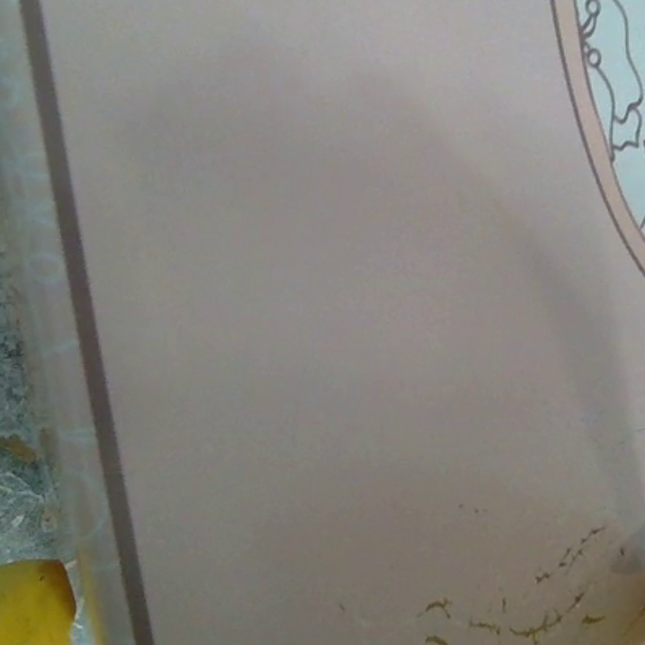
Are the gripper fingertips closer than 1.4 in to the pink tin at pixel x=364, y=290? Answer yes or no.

No

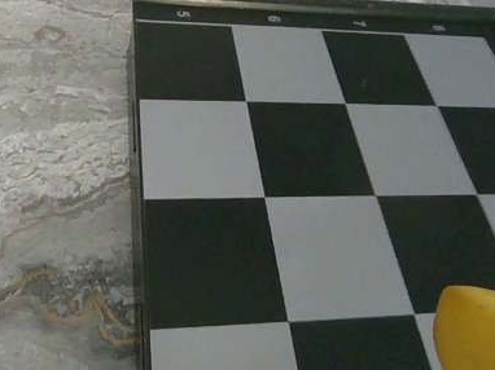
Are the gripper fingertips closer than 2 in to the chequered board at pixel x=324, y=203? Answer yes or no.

No

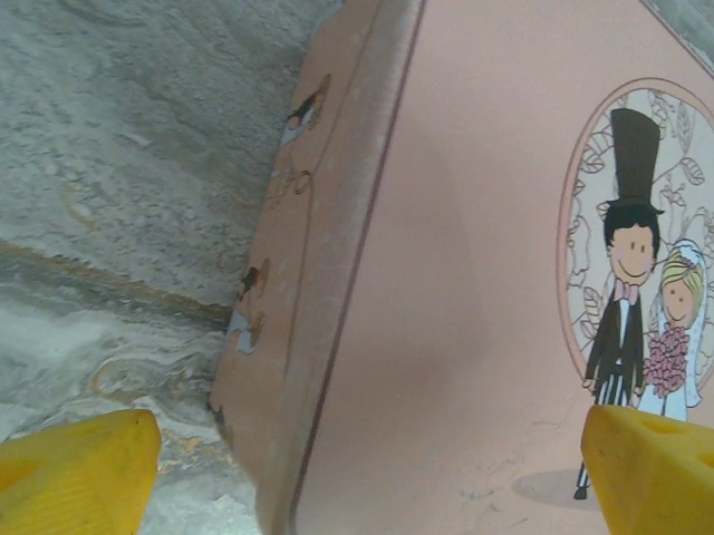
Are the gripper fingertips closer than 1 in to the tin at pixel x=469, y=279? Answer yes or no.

No

